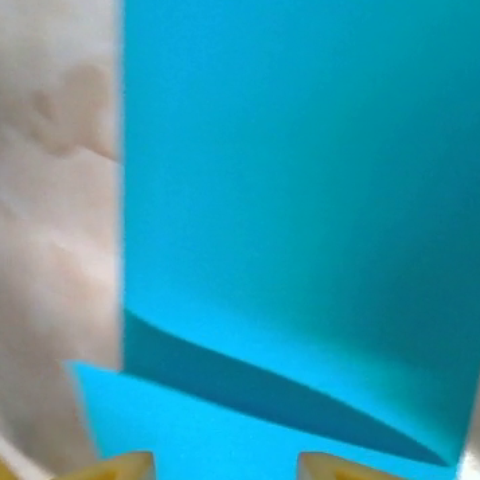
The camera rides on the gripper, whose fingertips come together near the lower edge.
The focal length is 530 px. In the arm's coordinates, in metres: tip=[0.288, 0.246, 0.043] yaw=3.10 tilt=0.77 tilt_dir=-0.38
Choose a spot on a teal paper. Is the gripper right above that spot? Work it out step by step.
Teal paper: at (332, 192)
Going straight down, the gripper lands at: (327, 413)
Error right in the picture: about 0.000 m
Error up in the picture: about 0.048 m
Picture right, in the arm's axes = (cos(yaw), sin(yaw)) = (cos(3.10), sin(3.10)) = (-0.999, 0.042)
Picture up, in the arm's axes = (-sin(yaw), cos(yaw)) = (-0.042, -0.999)
Move = error right * picture right + error up * picture up = 0.000 * (-0.999, 0.042) + 0.048 * (-0.042, -0.999) = (-0.002, -0.048) m
Goal = tip + move = (0.288, 0.246) + (-0.002, -0.048) = (0.286, 0.198) m
Length of the move = sqrt((-0.002)^2 + (-0.048)^2) = 0.048 m
Lined up (within 0.02 m)? 0.048 >= 0.02, so no
